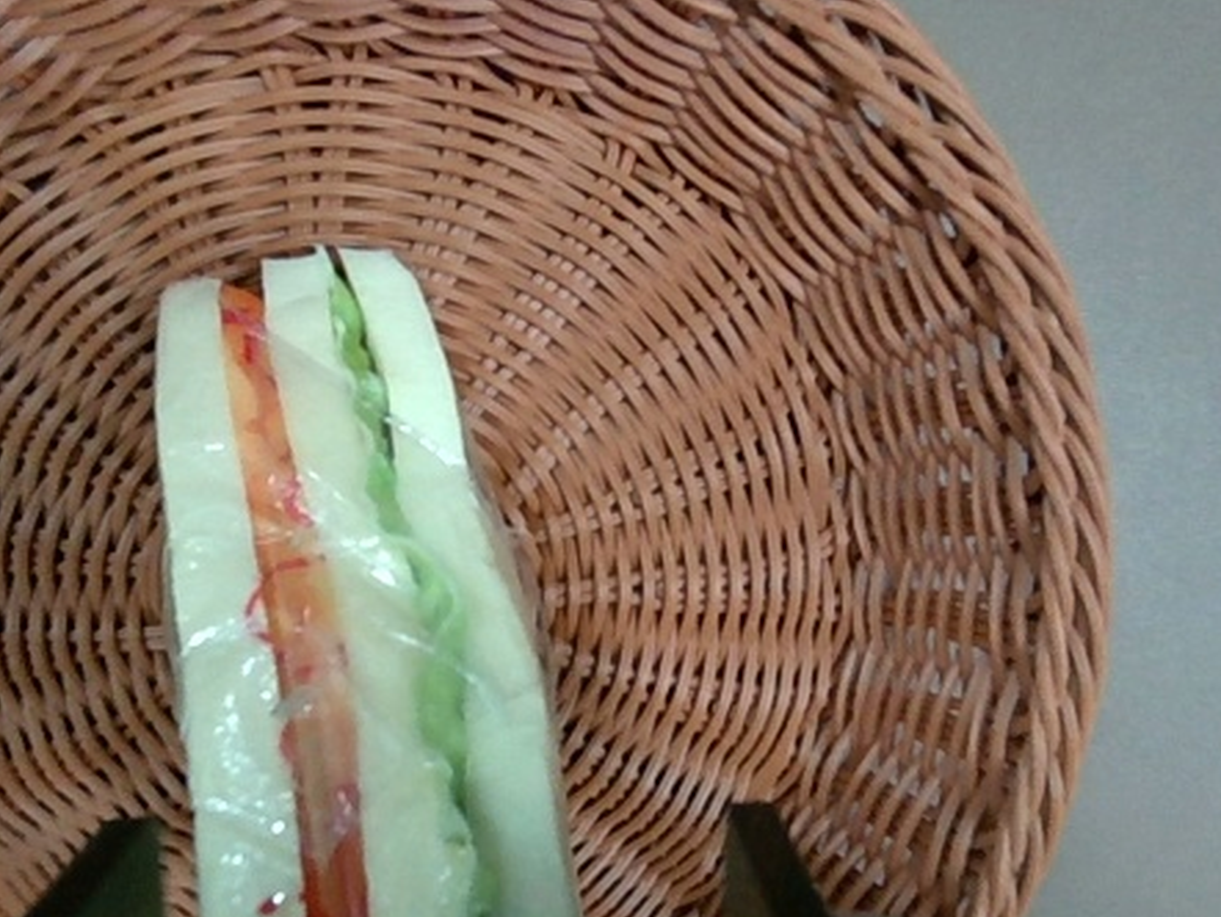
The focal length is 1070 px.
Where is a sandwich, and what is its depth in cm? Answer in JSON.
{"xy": [371, 736], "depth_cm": 14.1}
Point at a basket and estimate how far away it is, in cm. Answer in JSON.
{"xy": [810, 404], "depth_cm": 23.4}
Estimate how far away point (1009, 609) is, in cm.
20.8
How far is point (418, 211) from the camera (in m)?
0.219
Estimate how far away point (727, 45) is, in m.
0.195
